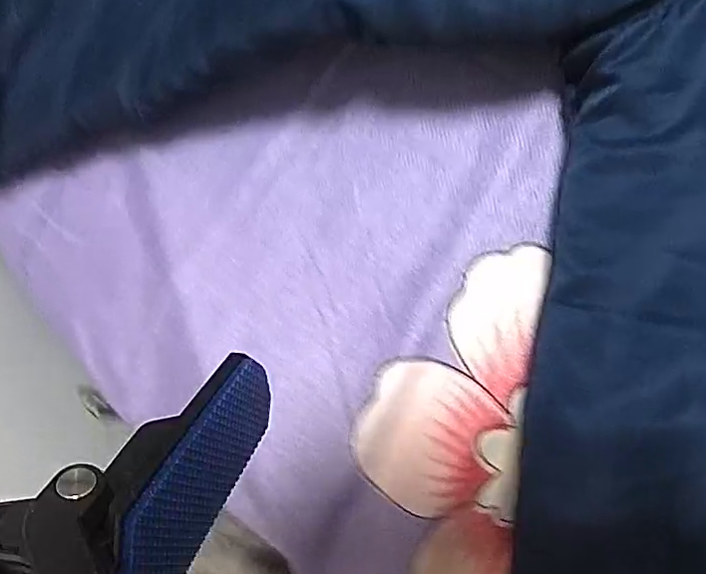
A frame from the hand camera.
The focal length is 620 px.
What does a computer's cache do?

It keeps frequently used data close at hand so it can be accessed faster.

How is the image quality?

The image is somewhat soft, with bright highlights in places and dark shadows elsewhere.

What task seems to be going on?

Handling or folding fabric

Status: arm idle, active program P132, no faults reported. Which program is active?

Program P132

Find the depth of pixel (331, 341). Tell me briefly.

I'd say 10.2 inches.

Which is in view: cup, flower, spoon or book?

Flower

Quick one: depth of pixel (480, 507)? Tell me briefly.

Looks like 9.1 inches.

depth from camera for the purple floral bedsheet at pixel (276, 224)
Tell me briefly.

It's roughly 10.8 inches from the lens.

